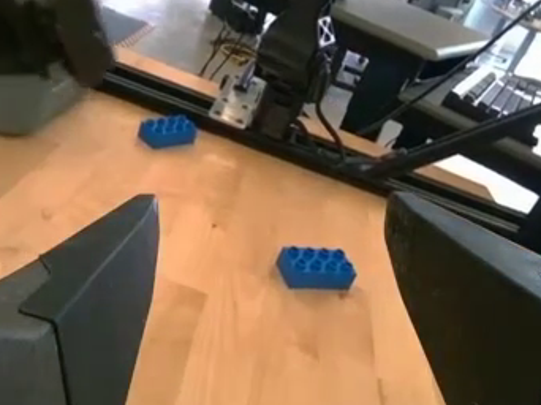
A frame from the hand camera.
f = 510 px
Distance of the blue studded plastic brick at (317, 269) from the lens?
approximately 44.1 cm
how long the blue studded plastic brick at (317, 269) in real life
approximately 6.8 cm
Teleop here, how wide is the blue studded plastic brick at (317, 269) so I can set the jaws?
approximately 3.4 cm
